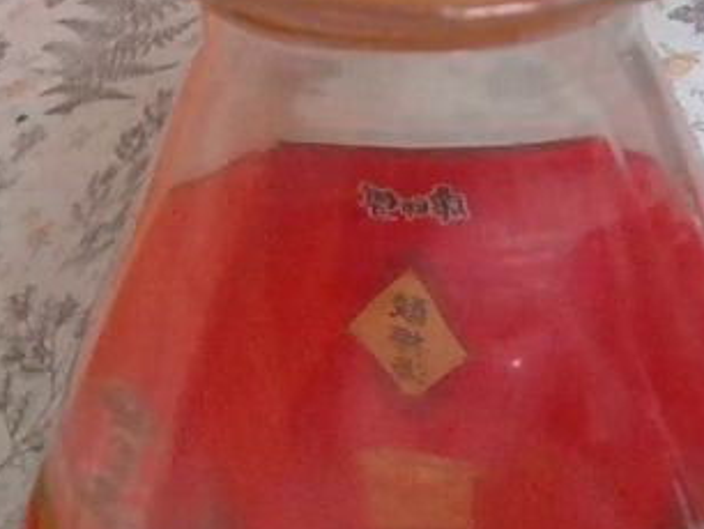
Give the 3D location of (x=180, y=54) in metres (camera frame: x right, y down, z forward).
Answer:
(-0.083, -0.104, 0.445)

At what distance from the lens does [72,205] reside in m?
0.395

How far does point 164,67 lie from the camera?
442 mm

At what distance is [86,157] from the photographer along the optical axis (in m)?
0.414

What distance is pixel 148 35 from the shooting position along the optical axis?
0.466m

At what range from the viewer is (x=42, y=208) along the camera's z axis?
40.0 cm

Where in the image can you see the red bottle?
(431,435)

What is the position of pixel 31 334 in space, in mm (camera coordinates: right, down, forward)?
(-121, 26, 353)

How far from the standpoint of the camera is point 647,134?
1.022ft

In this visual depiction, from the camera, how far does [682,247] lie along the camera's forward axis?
27.1 centimetres

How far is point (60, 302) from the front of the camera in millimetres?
358
